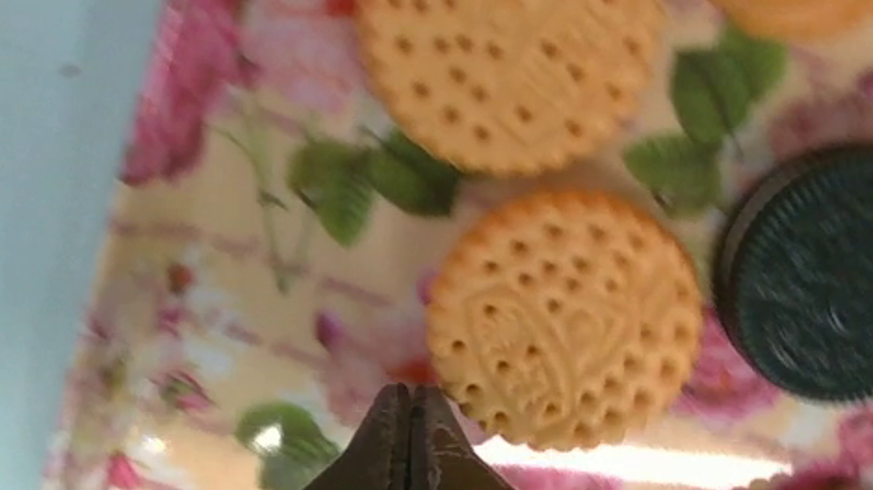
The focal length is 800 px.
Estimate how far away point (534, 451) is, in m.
0.152
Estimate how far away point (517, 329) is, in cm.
13.8
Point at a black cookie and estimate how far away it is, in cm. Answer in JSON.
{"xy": [851, 275], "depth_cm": 13.5}
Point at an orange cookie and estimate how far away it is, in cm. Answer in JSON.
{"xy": [511, 19], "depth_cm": 12.2}
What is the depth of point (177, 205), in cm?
13.5
